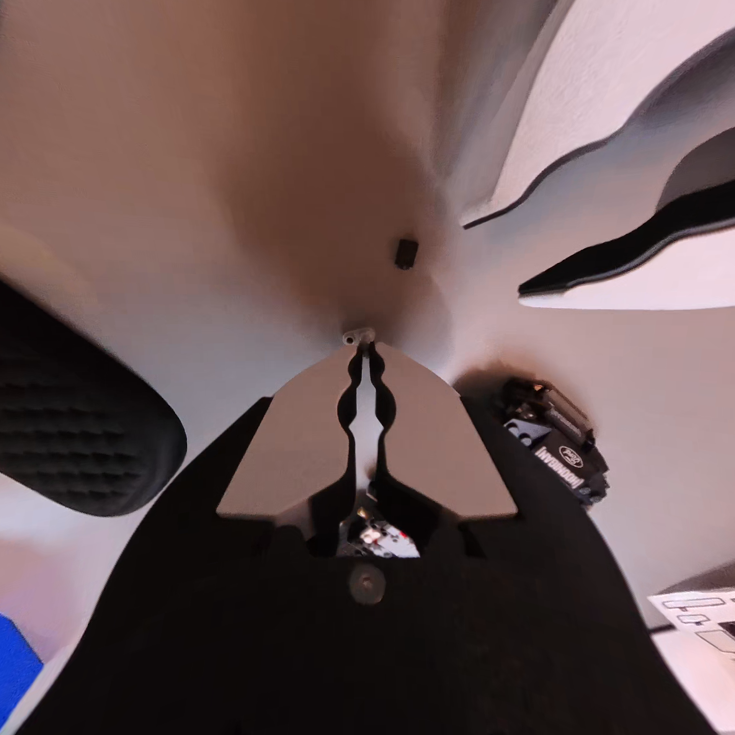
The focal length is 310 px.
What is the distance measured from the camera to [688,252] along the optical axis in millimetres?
66

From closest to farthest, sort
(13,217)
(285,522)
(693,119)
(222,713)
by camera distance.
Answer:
(222,713) → (285,522) → (693,119) → (13,217)

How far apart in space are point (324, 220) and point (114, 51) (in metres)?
0.096

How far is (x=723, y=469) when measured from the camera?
0.531 feet

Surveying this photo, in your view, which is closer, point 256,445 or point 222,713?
point 222,713

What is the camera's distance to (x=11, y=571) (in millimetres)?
308

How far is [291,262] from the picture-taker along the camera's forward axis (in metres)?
0.142

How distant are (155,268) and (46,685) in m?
0.732

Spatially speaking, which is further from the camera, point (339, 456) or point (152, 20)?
point (152, 20)

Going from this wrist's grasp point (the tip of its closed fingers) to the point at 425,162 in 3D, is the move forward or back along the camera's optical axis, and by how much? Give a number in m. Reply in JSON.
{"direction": "back", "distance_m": 0.025}

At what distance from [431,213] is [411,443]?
0.316ft

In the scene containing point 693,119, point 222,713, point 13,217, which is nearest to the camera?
point 222,713

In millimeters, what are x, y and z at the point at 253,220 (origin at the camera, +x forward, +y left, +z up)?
(136, 50, 65)

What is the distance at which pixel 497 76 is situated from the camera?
4.18 inches

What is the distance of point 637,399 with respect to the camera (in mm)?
151

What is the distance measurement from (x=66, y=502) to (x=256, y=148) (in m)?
0.254

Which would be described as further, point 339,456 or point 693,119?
point 693,119

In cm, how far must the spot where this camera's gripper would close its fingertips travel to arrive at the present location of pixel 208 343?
8.9

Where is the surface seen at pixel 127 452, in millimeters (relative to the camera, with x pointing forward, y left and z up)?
(181, 141, -50)

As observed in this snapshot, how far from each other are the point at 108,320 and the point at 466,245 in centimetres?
18.7

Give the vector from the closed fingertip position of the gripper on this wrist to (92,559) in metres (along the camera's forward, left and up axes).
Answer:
(0.135, 0.249, -0.182)

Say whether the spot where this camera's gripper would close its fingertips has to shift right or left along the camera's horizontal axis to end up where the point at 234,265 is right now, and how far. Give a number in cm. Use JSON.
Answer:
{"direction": "left", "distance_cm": 6.3}

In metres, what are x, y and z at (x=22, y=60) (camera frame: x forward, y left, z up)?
(0.120, 0.134, 0.119)

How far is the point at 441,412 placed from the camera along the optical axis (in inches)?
3.54

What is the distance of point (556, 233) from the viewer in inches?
4.90

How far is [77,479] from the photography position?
7.77 inches

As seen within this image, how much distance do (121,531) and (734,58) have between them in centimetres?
42.3
